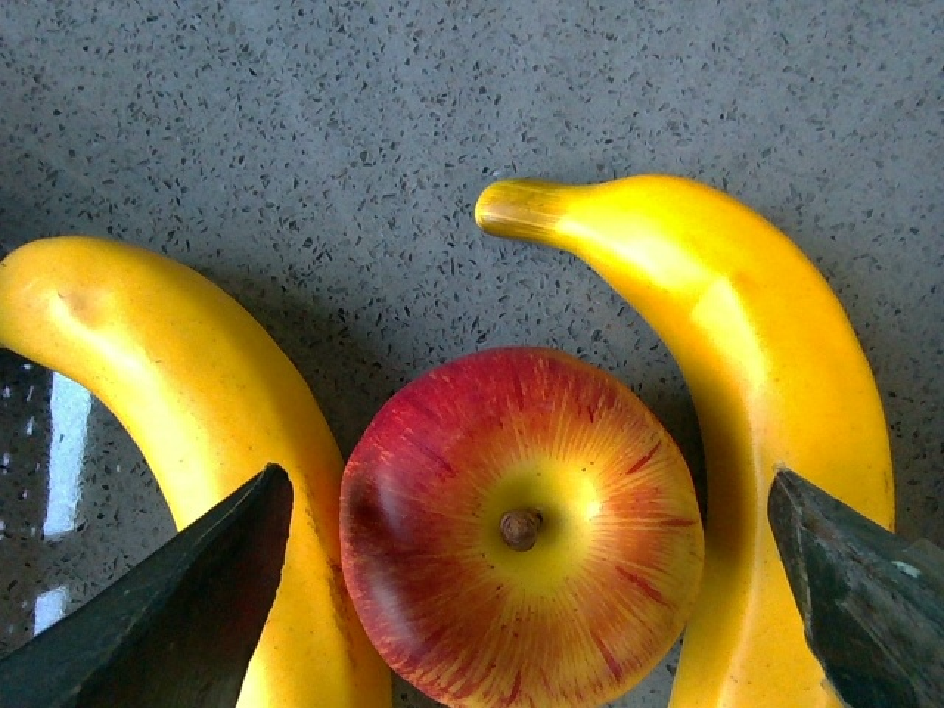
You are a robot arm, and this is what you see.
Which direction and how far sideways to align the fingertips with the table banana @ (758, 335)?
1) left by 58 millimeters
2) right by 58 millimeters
2
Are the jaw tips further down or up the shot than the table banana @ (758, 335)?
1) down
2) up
1
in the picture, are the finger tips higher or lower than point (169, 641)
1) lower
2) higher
2
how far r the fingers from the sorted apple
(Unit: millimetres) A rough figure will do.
7 millimeters
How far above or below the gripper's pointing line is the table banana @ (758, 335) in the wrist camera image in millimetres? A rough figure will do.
Up by 6 millimeters
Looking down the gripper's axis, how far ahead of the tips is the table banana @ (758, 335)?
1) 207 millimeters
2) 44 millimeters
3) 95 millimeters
2
